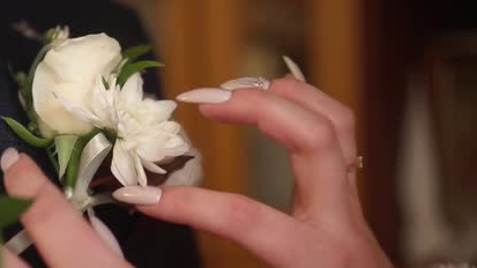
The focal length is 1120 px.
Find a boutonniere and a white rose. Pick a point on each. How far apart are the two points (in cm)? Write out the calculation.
Boutonniere: pixel (83, 144), depth ≈ 45.7 cm
White rose: pixel (72, 81), depth ≈ 45.7 cm
Difference across the image ≈ 2.6 cm
Depth difference = 45.7 − 45.7 = 0.0 cm
Distance = √(difference across the image² + depth difference²) = √(2.6² + 0.0²) = 2.6 cm
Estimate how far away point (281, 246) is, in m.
0.439
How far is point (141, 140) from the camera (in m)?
0.446
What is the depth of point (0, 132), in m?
0.495
